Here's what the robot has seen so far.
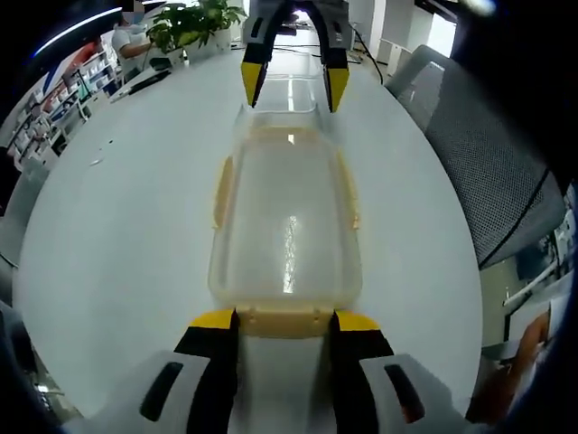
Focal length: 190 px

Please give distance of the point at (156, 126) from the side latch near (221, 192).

approx. 228mm

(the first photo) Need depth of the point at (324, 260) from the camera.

approx. 132mm

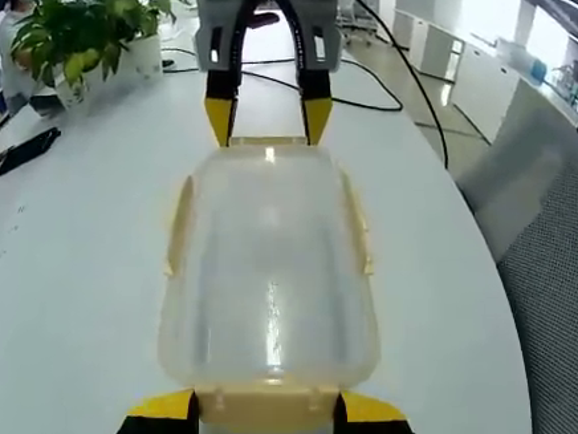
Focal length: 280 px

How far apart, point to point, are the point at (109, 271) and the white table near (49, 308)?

approx. 80mm

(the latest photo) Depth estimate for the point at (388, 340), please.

approx. 187mm

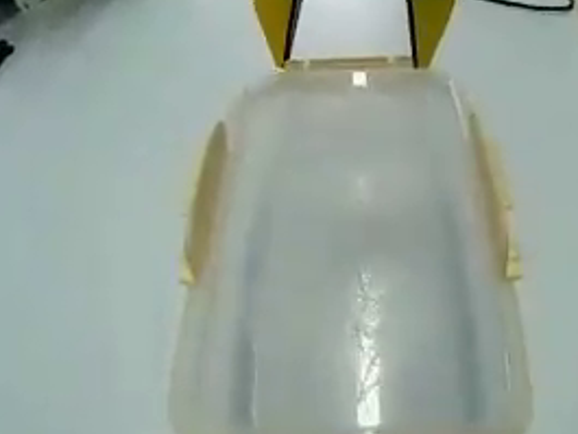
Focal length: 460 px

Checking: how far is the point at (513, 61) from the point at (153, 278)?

approx. 302mm

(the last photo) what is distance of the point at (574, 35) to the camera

approx. 340mm

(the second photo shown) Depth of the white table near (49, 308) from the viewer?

approx. 187mm

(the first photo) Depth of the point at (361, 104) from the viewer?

approx. 257mm

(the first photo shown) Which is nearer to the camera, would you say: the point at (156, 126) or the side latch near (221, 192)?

the side latch near (221, 192)

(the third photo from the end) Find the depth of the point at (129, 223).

approx. 157mm

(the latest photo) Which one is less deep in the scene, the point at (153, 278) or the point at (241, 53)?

the point at (153, 278)

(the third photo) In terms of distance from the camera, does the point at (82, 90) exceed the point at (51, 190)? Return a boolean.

true

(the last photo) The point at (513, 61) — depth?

approx. 319mm

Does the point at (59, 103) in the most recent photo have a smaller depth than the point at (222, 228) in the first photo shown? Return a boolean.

false

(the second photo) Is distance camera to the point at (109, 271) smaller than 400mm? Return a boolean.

true

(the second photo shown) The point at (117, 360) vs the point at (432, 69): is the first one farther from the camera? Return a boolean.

false

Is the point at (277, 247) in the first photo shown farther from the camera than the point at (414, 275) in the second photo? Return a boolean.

false

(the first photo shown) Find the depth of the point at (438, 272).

approx. 134mm

